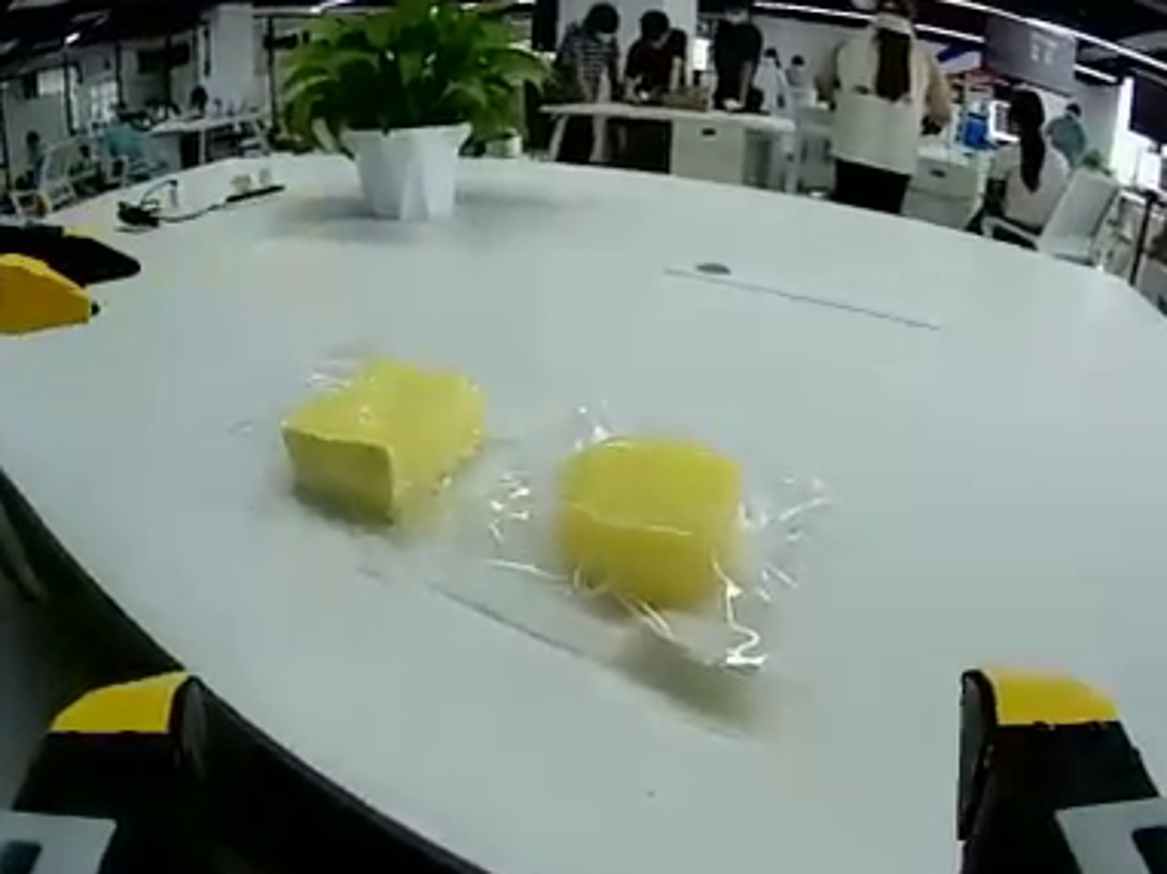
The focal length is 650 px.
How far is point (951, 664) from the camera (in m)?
0.224
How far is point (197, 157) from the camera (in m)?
4.904
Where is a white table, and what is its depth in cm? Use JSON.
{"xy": [1040, 508], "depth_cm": 31.3}
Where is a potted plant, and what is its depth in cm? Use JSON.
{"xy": [417, 71], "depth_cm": 71.5}
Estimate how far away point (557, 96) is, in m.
3.647
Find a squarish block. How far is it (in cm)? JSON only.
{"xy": [386, 435], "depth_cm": 29.6}
